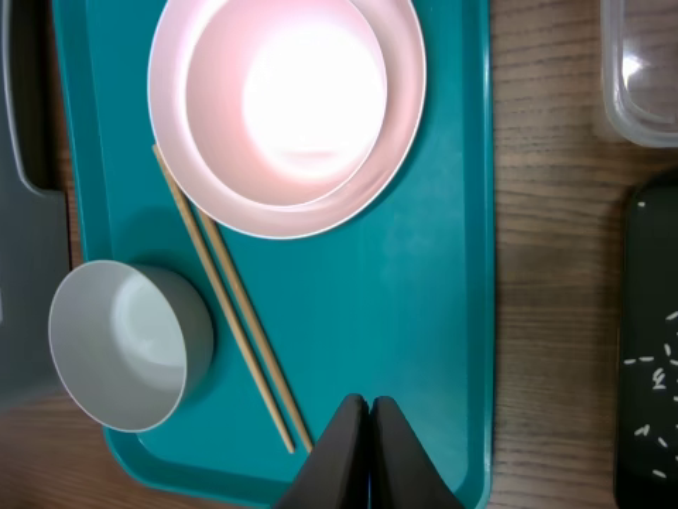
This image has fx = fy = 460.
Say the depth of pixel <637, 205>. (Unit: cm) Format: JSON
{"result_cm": 23.9}

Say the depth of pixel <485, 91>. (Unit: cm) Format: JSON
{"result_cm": 24.5}

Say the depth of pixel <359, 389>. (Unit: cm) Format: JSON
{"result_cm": 31.3}

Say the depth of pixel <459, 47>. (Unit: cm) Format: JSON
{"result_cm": 26.1}

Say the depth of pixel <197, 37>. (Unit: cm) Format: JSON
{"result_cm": 30.7}

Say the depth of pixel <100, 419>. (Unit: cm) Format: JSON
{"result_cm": 33.2}

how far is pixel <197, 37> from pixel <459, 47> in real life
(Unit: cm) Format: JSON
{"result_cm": 17.2}

